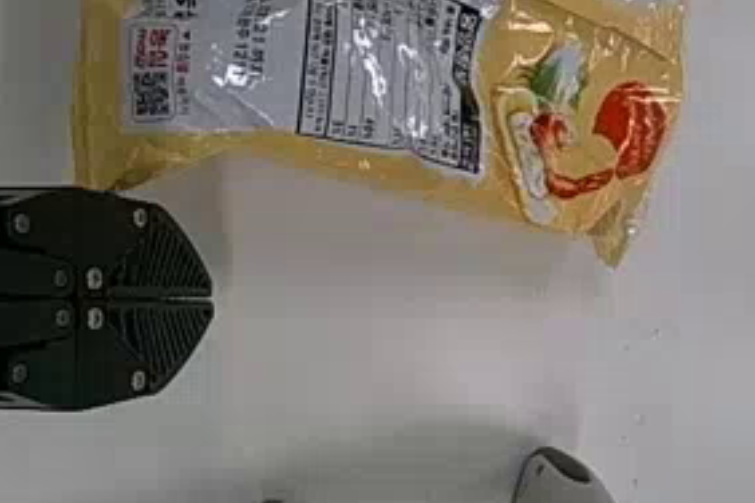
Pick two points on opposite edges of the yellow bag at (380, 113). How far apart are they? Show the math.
Actual size ≈ 21.7 cm
Opposite edges: (76, 107), (670, 120)
Size in the image = √((670 − 76)² + (120 − 107)²) = 594 px
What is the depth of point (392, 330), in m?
0.254
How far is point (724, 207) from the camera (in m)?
0.347
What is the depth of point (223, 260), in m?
0.218
